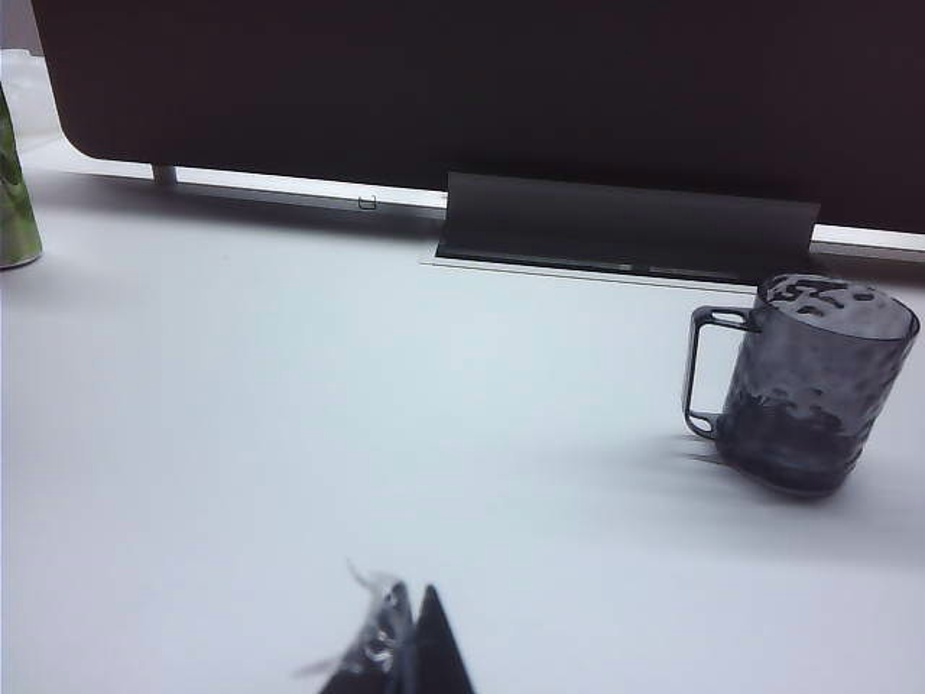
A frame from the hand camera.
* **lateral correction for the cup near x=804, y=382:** right
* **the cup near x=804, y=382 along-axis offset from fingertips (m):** 0.216
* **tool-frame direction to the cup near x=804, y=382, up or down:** down
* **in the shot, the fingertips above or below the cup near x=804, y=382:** below
